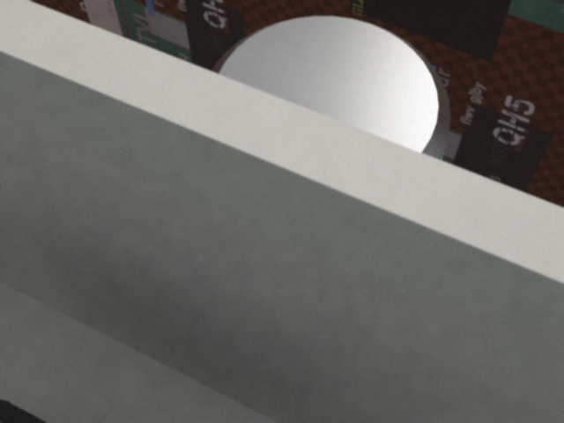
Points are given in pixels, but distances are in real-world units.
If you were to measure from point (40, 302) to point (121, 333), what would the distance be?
43 mm

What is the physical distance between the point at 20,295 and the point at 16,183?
4.54 inches

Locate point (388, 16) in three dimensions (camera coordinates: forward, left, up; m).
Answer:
(0.625, -0.090, 0.166)

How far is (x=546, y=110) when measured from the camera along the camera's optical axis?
620mm

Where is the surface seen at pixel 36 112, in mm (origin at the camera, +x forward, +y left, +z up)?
(150, 50, 20)

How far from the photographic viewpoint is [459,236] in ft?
0.38

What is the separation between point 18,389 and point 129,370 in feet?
0.14

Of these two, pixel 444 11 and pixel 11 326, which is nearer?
pixel 11 326

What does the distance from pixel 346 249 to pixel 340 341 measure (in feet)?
0.15

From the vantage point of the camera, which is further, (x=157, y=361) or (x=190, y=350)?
(x=157, y=361)

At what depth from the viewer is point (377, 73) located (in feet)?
0.64

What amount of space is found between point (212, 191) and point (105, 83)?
2.8cm

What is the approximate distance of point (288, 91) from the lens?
19.2cm

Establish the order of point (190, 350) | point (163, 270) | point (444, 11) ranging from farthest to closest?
point (444, 11), point (190, 350), point (163, 270)

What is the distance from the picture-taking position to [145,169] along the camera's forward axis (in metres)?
0.15

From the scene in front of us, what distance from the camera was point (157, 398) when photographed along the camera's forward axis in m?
0.27

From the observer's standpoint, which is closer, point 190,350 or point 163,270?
point 163,270

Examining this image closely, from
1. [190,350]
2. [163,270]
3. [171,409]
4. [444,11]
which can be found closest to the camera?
[163,270]

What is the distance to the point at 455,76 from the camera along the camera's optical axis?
0.64 m

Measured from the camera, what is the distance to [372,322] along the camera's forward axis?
0.509 ft

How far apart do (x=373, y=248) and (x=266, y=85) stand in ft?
0.25

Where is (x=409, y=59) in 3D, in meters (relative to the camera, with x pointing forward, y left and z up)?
(0.197, -0.034, 0.041)

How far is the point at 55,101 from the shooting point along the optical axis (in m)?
0.14
